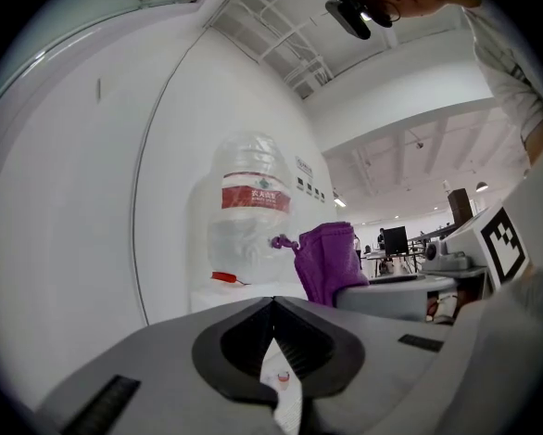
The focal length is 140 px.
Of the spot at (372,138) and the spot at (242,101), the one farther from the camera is the spot at (372,138).
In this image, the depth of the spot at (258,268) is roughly 1.1 feet.
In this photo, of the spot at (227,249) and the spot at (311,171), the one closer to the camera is the spot at (227,249).
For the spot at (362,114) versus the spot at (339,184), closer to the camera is the spot at (362,114).
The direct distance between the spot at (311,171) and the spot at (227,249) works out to 3.9 feet.
